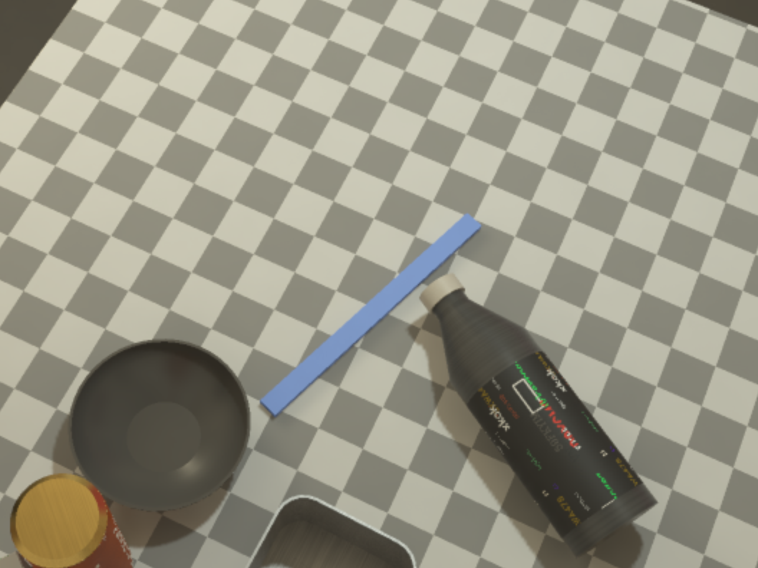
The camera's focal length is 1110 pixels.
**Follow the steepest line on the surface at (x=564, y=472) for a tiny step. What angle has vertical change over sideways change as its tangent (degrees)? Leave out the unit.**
30

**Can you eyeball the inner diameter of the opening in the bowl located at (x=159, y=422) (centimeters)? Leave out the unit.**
11.6

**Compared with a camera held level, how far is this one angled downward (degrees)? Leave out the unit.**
63

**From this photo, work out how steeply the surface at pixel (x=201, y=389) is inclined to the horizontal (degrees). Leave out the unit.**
33

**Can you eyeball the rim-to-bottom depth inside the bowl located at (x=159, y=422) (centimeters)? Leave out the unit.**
3.0

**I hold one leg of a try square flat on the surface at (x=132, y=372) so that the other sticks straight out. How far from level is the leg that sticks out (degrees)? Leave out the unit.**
50

